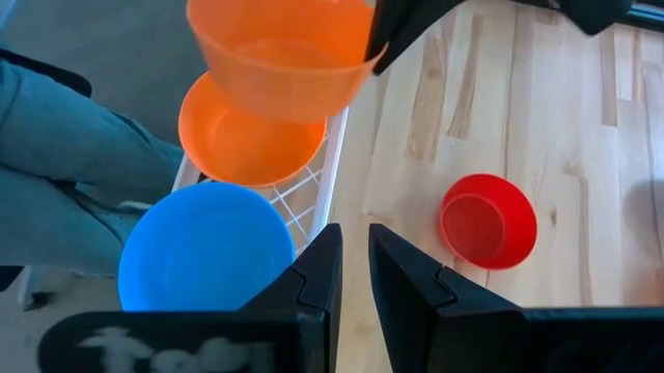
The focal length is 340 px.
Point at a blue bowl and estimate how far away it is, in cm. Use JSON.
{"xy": [209, 252], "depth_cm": 27.0}
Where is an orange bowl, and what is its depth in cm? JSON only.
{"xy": [250, 149], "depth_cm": 30.2}
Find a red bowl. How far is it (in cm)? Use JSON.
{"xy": [488, 221], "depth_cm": 45.1}
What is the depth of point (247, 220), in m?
0.258
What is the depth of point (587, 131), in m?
0.502
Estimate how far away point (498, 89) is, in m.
0.518
